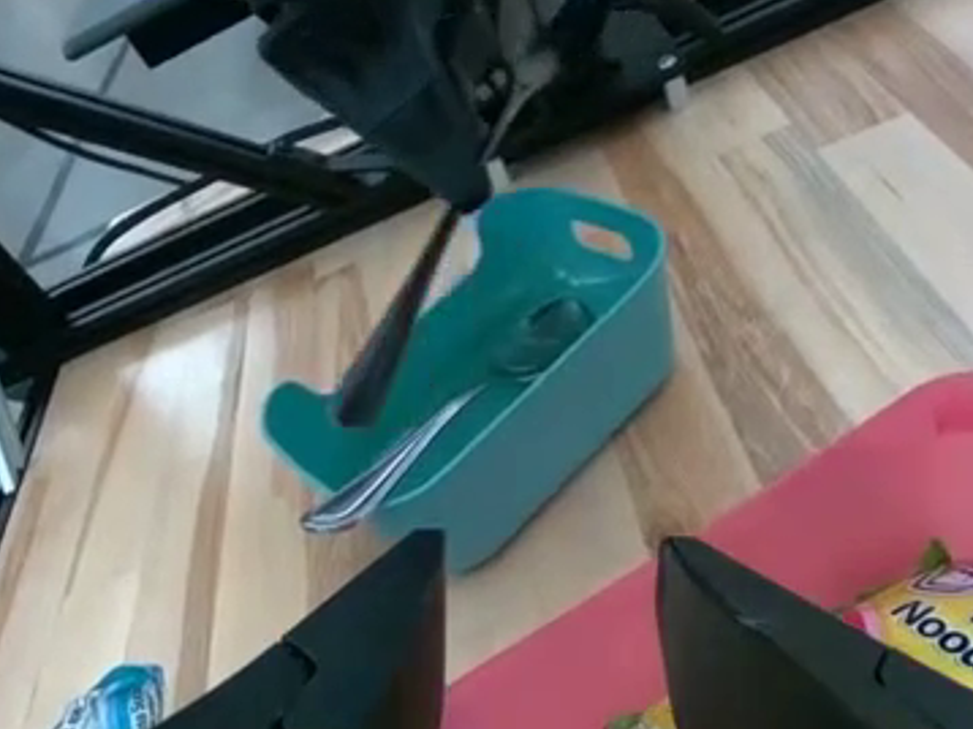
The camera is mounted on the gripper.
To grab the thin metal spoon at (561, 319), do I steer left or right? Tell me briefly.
right
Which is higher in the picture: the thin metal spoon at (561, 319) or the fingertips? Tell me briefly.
In the picture, the thin metal spoon at (561, 319) appears higher than the fingertips.
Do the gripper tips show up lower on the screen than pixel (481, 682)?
No.
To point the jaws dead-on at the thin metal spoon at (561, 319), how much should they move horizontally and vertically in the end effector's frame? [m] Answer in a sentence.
It's 0.025 meters right and 0.036 meters down in the gripper's frame.
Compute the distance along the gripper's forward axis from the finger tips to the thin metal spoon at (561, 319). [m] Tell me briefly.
Around 0.269 meters forward.
